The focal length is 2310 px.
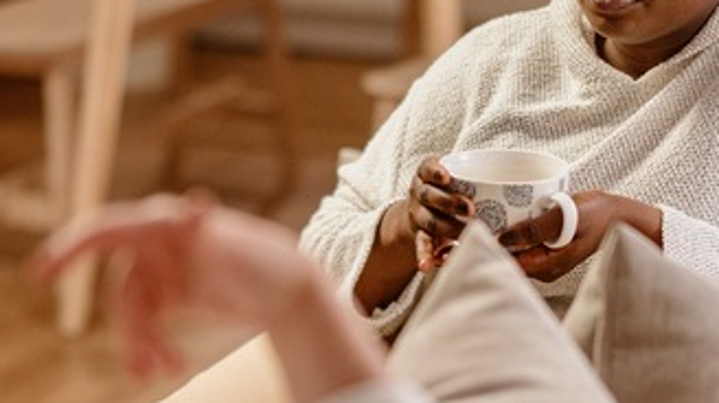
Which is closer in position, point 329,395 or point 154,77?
point 329,395

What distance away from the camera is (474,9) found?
5671 millimetres

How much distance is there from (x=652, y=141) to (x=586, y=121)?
76 mm

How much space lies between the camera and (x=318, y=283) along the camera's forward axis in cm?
112

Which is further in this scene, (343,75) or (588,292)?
(343,75)

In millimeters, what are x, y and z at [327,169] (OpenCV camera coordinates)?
(-66, -66, 4807)

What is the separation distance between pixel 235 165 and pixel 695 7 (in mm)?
2821

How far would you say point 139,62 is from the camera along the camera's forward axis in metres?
5.44

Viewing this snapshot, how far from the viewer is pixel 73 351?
3.76 metres

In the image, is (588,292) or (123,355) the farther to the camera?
(588,292)

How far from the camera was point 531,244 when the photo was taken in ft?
5.96

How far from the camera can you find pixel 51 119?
4.00 meters

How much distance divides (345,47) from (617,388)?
4.38 metres

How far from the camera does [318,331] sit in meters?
1.12

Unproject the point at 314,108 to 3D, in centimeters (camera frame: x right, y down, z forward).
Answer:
(-10, -21, 528)

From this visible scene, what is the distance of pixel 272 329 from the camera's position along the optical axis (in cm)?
113

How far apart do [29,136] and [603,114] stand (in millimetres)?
3064

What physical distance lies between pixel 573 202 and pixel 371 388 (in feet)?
2.40

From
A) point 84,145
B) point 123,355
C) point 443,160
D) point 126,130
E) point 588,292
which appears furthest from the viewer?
point 126,130

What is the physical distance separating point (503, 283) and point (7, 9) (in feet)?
9.44

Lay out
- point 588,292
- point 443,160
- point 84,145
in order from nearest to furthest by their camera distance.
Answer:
point 588,292 → point 443,160 → point 84,145

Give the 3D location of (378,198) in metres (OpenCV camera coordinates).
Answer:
(0.02, 0.00, 2.17)

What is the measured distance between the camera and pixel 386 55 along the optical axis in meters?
5.76
